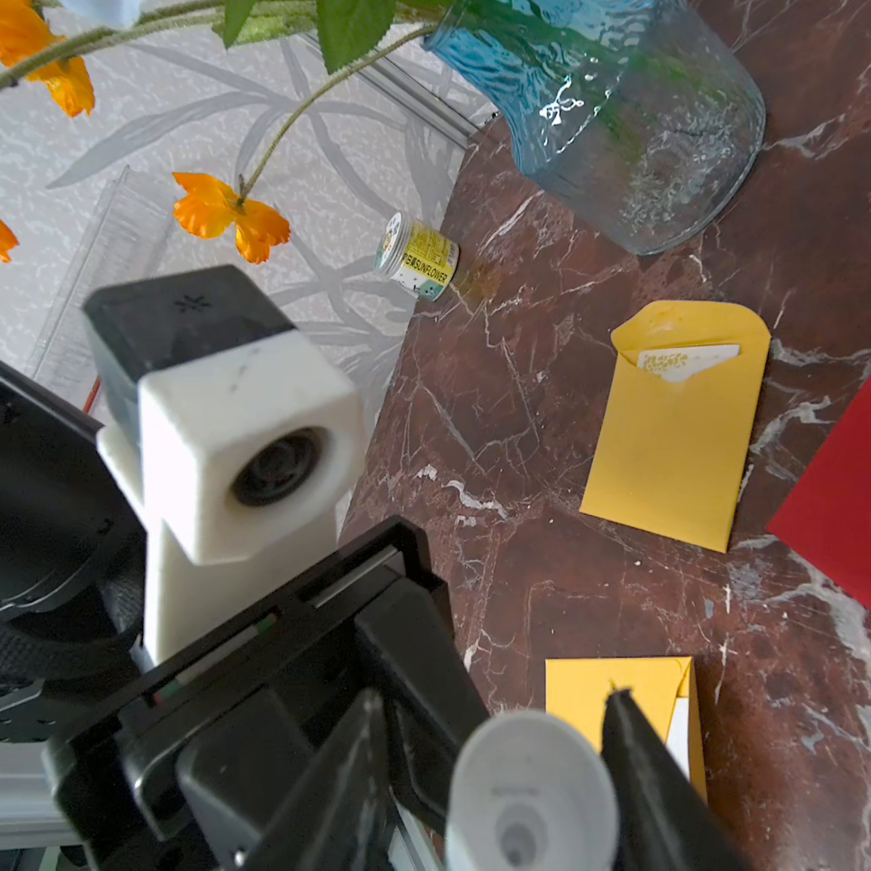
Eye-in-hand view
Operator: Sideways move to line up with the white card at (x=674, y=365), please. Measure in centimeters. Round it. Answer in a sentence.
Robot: The sideways correction needed to align the end effector with the white card at (x=674, y=365) is 11 cm right.
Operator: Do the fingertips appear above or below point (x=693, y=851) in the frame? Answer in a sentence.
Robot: In the frame, the fingertips are above point (x=693, y=851).
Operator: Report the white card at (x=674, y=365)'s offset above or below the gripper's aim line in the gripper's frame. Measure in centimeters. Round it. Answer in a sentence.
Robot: The TCP, moving up or down in the gripper's own frame to center on the white card at (x=674, y=365), needs to go 3 cm down.
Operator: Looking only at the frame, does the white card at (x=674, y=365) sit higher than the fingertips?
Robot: Yes.
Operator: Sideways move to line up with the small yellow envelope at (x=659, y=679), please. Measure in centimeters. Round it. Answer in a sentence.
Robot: The sideways correction needed to align the end effector with the small yellow envelope at (x=659, y=679) is 9 cm right.
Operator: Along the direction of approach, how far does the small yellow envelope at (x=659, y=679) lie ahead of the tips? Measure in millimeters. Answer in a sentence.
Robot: Depth-wise, along the approach, the small yellow envelope at (x=659, y=679) lies in front of the fingers by 121 mm.
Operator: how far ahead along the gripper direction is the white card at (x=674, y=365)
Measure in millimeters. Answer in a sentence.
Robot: In the pointing direction, the distance still to close between the jaws and the white card at (x=674, y=365) is 239 mm.
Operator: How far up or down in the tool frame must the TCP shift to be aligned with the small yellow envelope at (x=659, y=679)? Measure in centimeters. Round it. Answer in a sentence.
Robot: For the arm to point straight at the small yellow envelope at (x=659, y=679), its up/down shift in the gripper's frame is 15 cm down.
